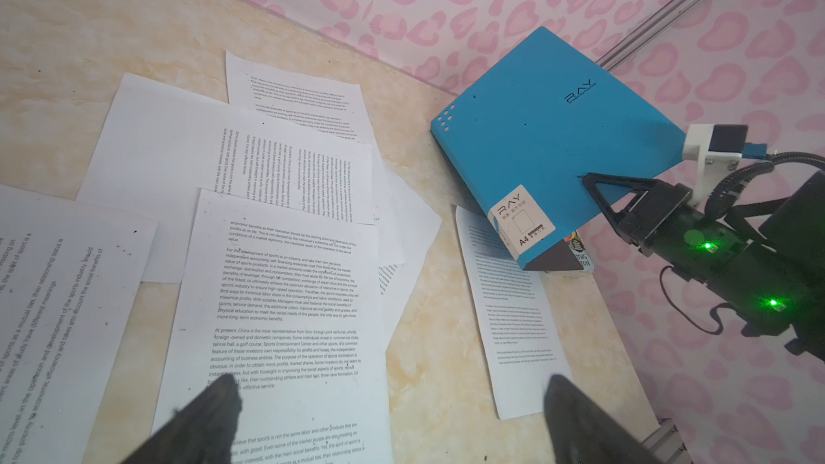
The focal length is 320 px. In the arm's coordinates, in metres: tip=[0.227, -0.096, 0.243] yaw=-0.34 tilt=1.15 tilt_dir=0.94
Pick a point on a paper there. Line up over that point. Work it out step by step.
Paper there: pixel (278, 316)
Going straight down, the gripper lands at: (224, 428)
Error right in the image ≈ 0.027 m
Error up in the image ≈ 0.087 m
Image right, in the arm's axes = (cos(yaw), sin(yaw)) = (cos(-0.34), sin(-0.34)) = (0.943, -0.333)
Image up, in the arm's axes = (-sin(yaw), cos(yaw)) = (0.333, 0.943)
Move = error right × image right + error up × image up = 0.027 × (0.943, -0.333) + 0.087 × (0.333, 0.943) = (0.054, 0.073) m
Target = tip + move = (0.227, -0.096) + (0.054, 0.073) = (0.281, -0.023) m
Distance to move = √(0.054² + 0.073²) = 0.091 m
Lined up already (within 0.02 m)? 0.091 ≥ 0.02, so no
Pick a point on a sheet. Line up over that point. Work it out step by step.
Sheet: pixel (44, 259)
Going straight down, the gripper lands at: (224, 428)
Error right in the image ≈ -0.152 m
Error up in the image ≈ 0.098 m
Image right, in the arm's axes = (cos(yaw), sin(yaw)) = (cos(-0.34), sin(-0.34)) = (0.943, -0.333)
Image up, in the arm's axes = (-sin(yaw), cos(yaw)) = (0.333, 0.943)
Move = error right × image right + error up × image up = -0.152 × (0.943, -0.333) + 0.098 × (0.333, 0.943) = (-0.111, 0.143) m
Target = tip + move = (0.227, -0.096) + (-0.111, 0.143) = (0.116, 0.047) m
Distance to move = √((-0.111)² + 0.143²) = 0.181 m
Lined up already (within 0.02 m)? 0.181 ≥ 0.02, so no
